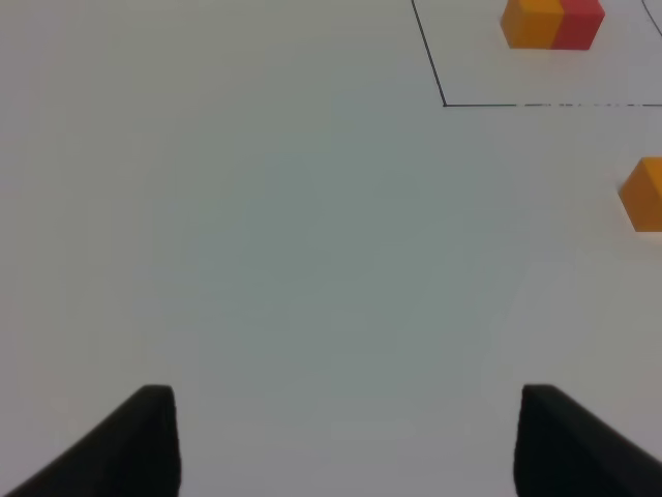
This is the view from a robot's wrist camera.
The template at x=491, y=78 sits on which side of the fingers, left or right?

right

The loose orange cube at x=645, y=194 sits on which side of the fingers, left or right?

right

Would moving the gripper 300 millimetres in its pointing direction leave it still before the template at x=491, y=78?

yep

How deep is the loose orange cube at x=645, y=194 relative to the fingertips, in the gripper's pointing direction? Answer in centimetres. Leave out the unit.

25.8

